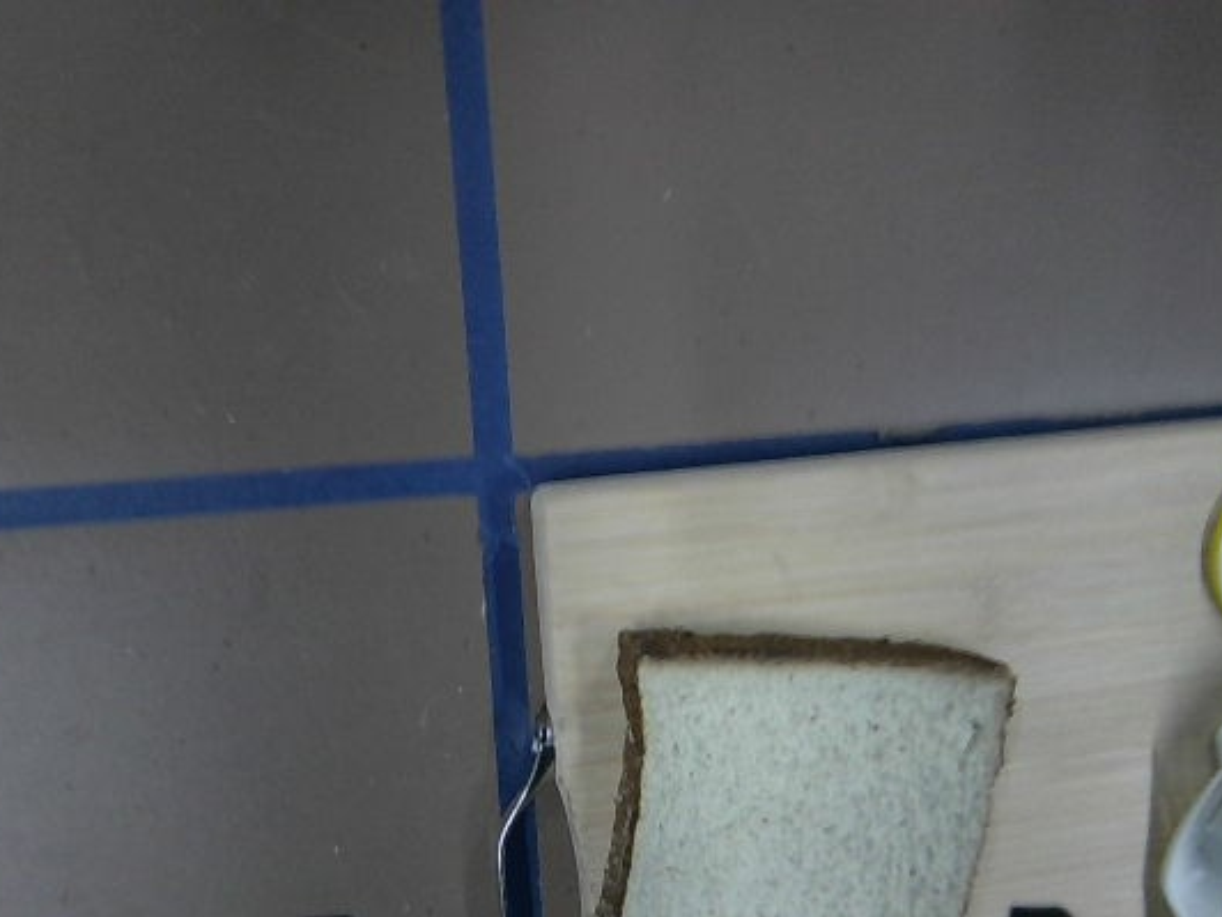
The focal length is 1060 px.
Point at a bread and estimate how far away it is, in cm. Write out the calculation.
Location: (802, 803)
Endpoints: (610, 855), (967, 888)
Apparent span = sqrt((967 - 610)**2 + (888 - 855)**2) = 359 px
Physical span ~ 9.8 cm
Distance from the camera = focal length * physical span / apparent span = 1060 * 9.8 / 359 = 28.9 cm
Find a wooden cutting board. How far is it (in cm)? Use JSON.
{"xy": [1041, 552], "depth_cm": 29.2}
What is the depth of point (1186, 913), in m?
0.32
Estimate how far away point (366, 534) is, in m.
0.27
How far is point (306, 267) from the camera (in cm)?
25.7
